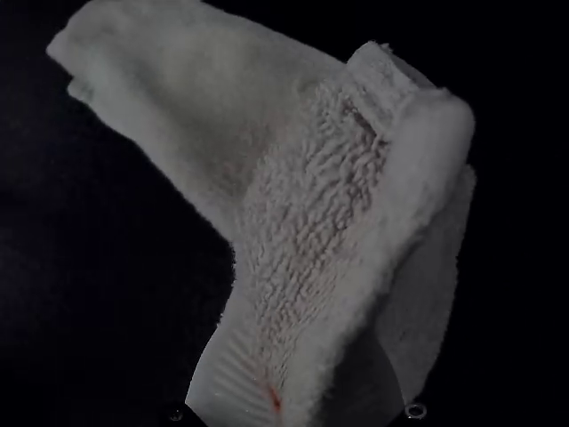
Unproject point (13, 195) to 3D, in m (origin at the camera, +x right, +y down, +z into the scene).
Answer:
(-0.242, -0.024, 0.363)

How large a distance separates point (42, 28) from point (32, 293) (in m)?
0.249

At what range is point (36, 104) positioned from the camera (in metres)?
0.363

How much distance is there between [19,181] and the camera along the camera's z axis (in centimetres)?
36.1

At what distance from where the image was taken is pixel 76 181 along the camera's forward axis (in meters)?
0.329

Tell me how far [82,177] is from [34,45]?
0.579 ft

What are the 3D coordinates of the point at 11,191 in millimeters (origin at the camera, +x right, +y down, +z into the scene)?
(-246, -27, 365)

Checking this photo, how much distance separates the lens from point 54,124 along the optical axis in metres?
0.348

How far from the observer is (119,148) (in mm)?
313

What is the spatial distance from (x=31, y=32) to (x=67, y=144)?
0.164 meters

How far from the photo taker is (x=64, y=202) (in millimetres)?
333

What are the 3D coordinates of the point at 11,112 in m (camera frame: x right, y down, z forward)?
(-0.263, -0.103, 0.378)

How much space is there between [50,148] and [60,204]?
0.170 feet

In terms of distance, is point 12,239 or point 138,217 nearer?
point 138,217

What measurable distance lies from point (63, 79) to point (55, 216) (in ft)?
0.380

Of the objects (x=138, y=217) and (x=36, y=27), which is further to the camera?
(x=36, y=27)

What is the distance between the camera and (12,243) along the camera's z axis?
0.360 meters

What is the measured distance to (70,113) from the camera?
341mm

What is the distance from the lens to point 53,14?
1.229 feet

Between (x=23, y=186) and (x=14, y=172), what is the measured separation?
0.071ft
